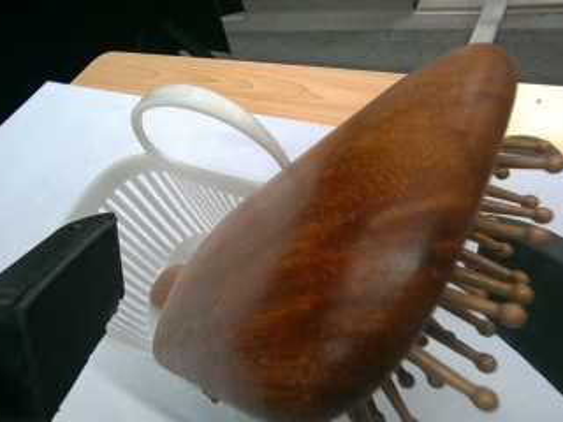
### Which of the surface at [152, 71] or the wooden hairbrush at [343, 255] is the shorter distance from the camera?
I'd say the wooden hairbrush at [343, 255].

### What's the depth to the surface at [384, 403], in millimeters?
The depth is 198 millimeters.

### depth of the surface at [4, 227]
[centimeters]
I'd estimate 34.3 centimeters.

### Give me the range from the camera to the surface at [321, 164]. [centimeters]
7.2 centimeters or so.

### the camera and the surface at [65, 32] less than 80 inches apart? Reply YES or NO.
YES

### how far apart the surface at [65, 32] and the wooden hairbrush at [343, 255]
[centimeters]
It comes to 142.6 centimeters.

